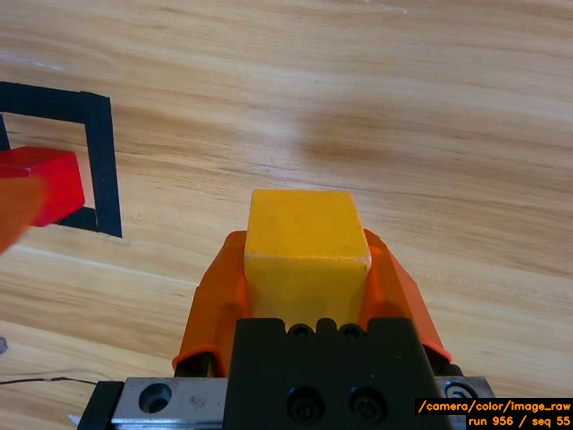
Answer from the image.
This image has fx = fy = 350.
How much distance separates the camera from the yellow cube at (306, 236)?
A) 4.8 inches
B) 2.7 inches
A) 4.8 inches
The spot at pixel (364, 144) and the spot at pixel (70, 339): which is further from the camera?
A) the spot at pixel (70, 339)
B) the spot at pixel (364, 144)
A) the spot at pixel (70, 339)
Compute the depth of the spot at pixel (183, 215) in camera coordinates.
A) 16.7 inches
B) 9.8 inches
B) 9.8 inches
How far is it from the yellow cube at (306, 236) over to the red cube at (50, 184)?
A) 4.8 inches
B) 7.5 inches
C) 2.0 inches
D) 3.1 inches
B) 7.5 inches
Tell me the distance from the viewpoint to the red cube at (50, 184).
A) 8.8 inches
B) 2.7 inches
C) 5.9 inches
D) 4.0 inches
A) 8.8 inches
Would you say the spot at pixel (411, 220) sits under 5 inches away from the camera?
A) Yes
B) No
B) No
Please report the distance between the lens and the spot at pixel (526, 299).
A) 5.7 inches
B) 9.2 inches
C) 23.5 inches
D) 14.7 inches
B) 9.2 inches
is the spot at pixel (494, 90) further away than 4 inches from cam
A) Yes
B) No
A) Yes
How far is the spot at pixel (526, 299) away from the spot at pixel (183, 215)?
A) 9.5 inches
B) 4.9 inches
A) 9.5 inches
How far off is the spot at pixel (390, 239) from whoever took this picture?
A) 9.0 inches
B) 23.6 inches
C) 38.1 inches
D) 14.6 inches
A) 9.0 inches
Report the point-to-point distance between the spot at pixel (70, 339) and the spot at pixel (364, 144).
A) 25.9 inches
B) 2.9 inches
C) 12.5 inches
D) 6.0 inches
C) 12.5 inches
